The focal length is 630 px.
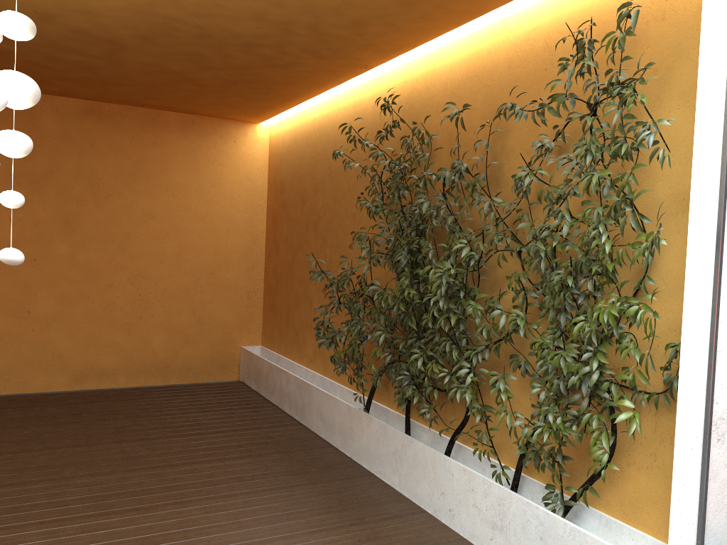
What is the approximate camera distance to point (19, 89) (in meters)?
2.07

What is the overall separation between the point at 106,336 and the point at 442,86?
4484 millimetres

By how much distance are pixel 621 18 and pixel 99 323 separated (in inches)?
230

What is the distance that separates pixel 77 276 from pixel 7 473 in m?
2.73

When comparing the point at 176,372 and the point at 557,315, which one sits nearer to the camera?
the point at 557,315

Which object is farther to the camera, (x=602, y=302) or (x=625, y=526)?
(x=625, y=526)

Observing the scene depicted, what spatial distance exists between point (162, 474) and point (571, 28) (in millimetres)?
3734

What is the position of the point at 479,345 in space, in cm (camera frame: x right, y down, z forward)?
(71, 44, 385)

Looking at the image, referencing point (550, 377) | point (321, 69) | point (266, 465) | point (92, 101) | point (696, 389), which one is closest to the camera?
point (696, 389)

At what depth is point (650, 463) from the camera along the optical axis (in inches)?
109

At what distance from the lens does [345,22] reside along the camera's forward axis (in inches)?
153

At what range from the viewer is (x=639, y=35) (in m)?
2.87

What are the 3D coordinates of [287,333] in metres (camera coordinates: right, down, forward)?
(-0.82, 0.66, 6.73)

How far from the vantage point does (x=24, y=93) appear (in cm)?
208

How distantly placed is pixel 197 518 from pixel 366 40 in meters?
3.19

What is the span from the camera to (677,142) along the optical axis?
106 inches

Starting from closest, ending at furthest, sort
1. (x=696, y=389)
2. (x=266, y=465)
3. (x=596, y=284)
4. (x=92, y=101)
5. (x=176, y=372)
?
1. (x=696, y=389)
2. (x=596, y=284)
3. (x=266, y=465)
4. (x=92, y=101)
5. (x=176, y=372)

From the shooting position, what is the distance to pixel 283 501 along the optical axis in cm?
392

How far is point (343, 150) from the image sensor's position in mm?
5603

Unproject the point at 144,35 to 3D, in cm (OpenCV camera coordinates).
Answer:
(-150, -163, 431)

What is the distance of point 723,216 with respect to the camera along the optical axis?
2.24 meters

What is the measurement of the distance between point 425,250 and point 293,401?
283 centimetres

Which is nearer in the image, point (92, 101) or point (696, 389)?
point (696, 389)
